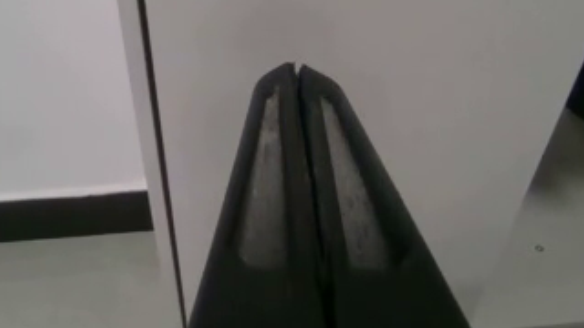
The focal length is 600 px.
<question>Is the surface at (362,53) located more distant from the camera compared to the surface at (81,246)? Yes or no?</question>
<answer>No.</answer>
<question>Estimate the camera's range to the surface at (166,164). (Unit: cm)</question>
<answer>Maybe 33 centimetres.</answer>
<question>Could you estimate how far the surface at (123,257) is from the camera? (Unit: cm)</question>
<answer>I'd estimate 73 centimetres.</answer>
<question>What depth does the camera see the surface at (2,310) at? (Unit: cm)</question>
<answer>Depth: 68 centimetres.</answer>
